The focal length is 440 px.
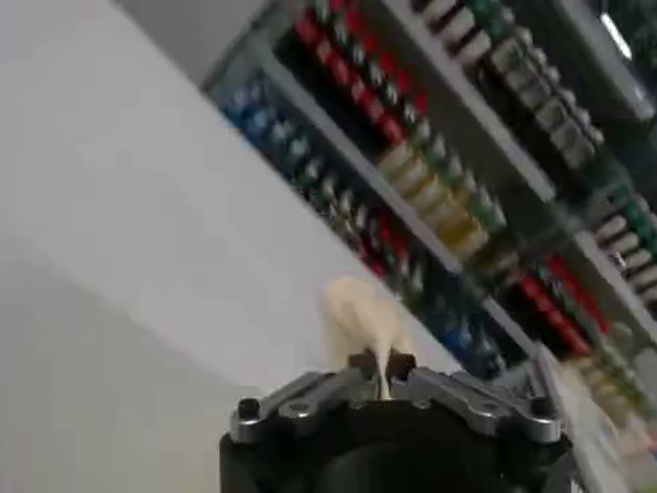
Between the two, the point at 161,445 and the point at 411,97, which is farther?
the point at 411,97

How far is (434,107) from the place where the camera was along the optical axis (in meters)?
1.521

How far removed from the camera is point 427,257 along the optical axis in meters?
1.605

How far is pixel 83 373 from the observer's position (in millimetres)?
244

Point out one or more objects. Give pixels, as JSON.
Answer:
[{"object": "T-shirt", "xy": [360, 322]}]

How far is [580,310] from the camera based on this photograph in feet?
4.733

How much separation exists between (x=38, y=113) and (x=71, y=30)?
0.518 feet

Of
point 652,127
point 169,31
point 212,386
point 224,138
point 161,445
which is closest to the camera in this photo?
point 161,445

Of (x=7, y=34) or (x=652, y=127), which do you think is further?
(x=652, y=127)

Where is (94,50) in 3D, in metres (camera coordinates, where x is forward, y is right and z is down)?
(0.456, -0.233, -0.196)

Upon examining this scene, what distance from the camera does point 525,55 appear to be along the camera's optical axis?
1.192 metres

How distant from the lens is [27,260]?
26.2cm

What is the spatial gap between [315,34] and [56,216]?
1.087 metres

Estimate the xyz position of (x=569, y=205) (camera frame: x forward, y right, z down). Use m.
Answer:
(1.226, 0.693, -0.117)

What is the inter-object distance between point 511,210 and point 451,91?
0.451 m

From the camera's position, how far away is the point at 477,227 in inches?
53.78

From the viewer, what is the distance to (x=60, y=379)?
0.768 feet

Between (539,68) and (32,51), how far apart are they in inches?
48.07
